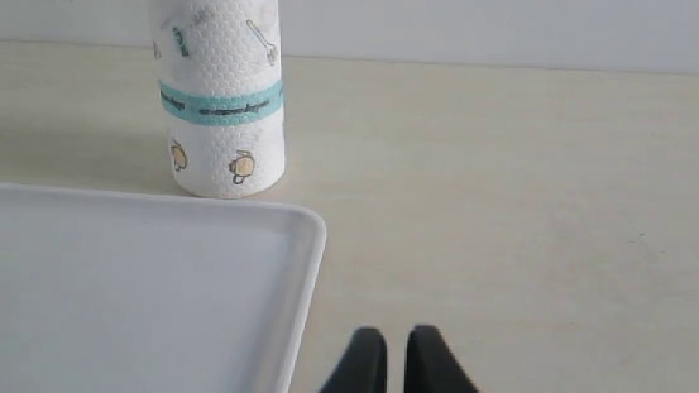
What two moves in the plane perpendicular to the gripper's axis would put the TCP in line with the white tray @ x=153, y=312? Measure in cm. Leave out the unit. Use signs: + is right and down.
-13.8, 10.9

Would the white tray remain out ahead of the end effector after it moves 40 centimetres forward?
no

